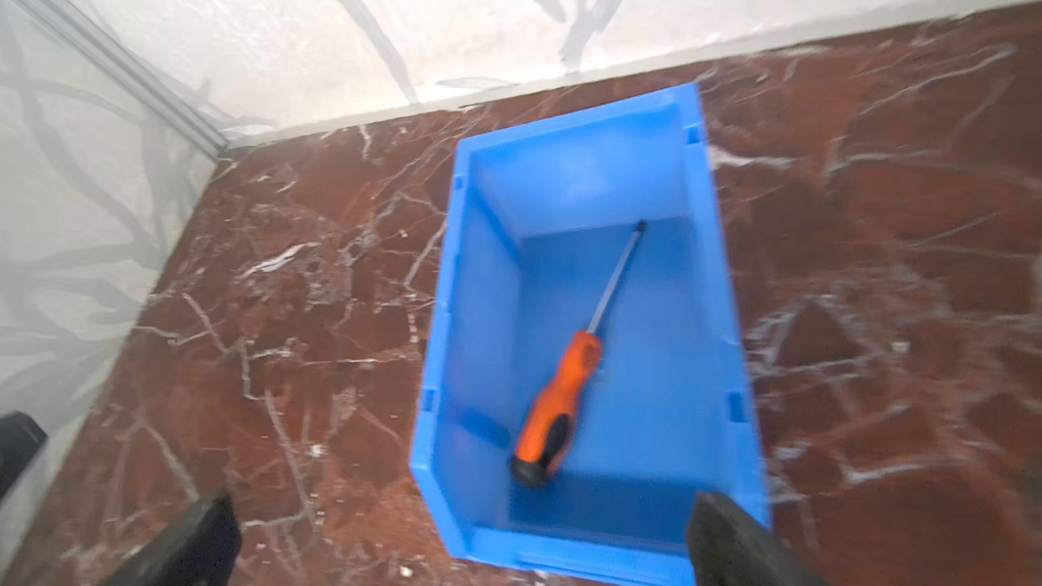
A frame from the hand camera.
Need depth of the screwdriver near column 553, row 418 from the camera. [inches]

11.7 in

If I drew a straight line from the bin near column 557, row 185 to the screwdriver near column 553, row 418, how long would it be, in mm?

153 mm

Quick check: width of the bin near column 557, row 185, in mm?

154 mm

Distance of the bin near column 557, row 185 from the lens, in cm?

34.0 cm

